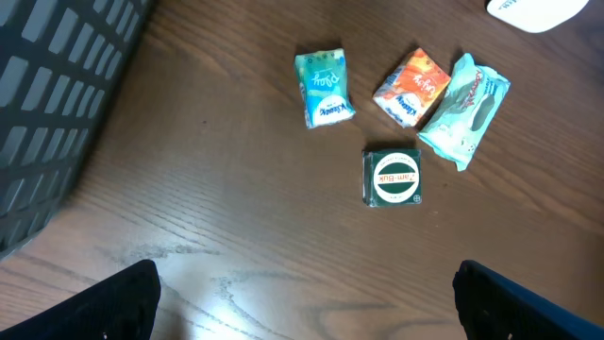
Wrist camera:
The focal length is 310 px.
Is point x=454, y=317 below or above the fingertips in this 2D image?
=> below
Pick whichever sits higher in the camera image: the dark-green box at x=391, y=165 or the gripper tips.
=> the dark-green box at x=391, y=165
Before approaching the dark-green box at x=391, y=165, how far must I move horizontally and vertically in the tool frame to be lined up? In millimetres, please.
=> right 96 mm, then down 73 mm
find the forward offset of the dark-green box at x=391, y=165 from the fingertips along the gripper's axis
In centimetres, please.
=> 23.7 cm
